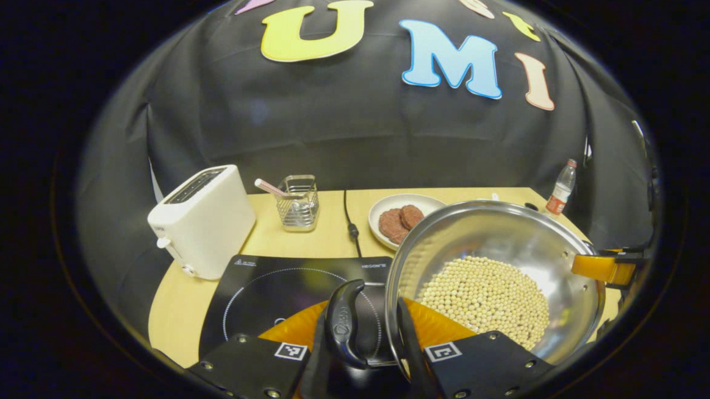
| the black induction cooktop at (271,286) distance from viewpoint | 25 centimetres |
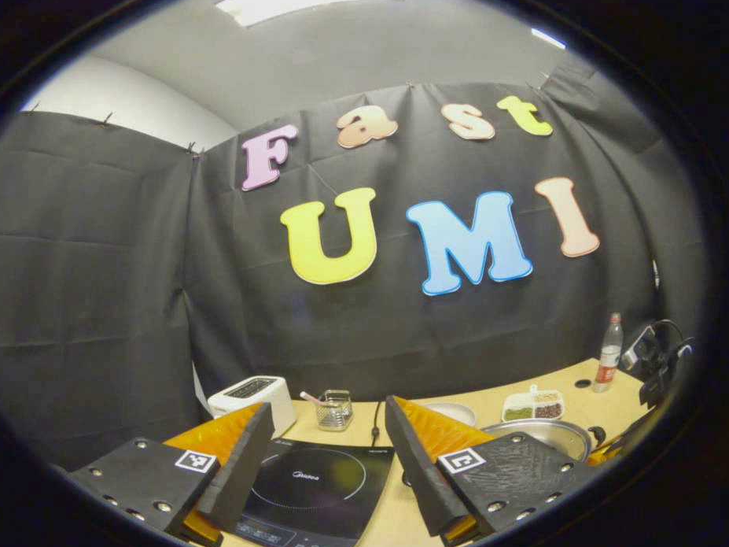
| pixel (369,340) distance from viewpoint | 81 centimetres |
